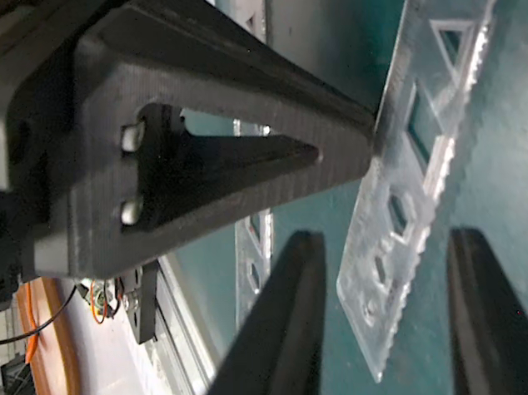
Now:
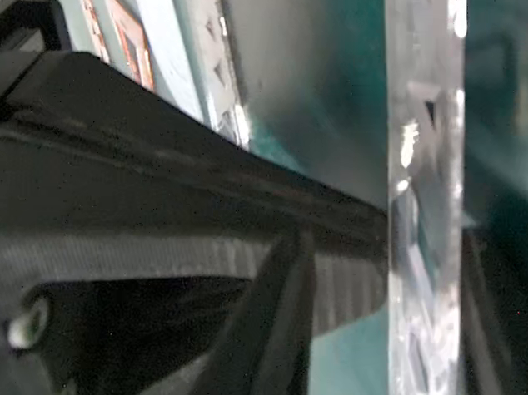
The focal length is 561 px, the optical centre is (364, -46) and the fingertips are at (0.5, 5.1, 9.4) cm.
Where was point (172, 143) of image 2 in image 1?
[235, 38]
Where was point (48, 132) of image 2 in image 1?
[156, 14]
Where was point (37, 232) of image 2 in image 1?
[161, 65]
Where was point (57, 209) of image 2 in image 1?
[172, 55]
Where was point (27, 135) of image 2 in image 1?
[144, 11]
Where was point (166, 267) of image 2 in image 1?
[232, 110]
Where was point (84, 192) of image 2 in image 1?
[186, 50]
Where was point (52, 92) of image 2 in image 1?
out of view
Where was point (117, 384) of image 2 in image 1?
[170, 207]
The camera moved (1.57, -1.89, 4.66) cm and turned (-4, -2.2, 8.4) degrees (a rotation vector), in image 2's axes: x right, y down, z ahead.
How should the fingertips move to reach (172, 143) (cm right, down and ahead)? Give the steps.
In image 1: (235, 38)
Lens distortion: small
With the camera's turn undone = (235, 38) rotated by (4, 2.2, -8.4) degrees = (269, 14)
Shift in y = 14 - 143 = -129 px
Pixels from centre = 14 - (-46) = 60 px
Depth = (focal length * move down - pixels from centre * move ahead) / shift = (561 * (-1.89) - 60 * 4.66) / (-129) = (-1060.29 - 279.6) / (-129) = -1339.89 / (-129) = 10.4 cm
Right of the camera ≈ -3.6 cm
Down from the camera ≈ 3.3 cm
From the fingertips = (right, down, depth) - fingertips = (-3.6, 3.3, 10.4) - (0.5, 5.1, 9.4) = (-4.1, -1.8, 1.0) cm
If I closed now, would that point be between the fingertips? no
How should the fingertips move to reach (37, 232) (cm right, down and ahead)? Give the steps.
In image 1: (161, 65)
Lens distortion: small
With the camera's turn undone = (161, 65) rotated by (4, 2.2, -8.4) degrees = (202, 50)
Shift in y = 50 - 232 = -182 px
Pixels from centre = 50 - (-46) = 96 px
Depth = (focal length * move down - pixels from centre * move ahead) / shift = (561 * (-1.89) - 96 * 4.66) / (-182) = (-1060.29 - 447.36) / (-182) = -1507.65 / (-182) = 8.3 cm
Right of the camera ≈ -4.9 cm
Down from the camera ≈ 3.9 cm
From the fingertips = (right, down, depth) - fingertips = (-4.9, 3.9, 8.3) - (0.5, 5.1, 9.4) = (-5.4, -1.2, -1.1) cm
If I closed now, would that point be between the fingertips? no
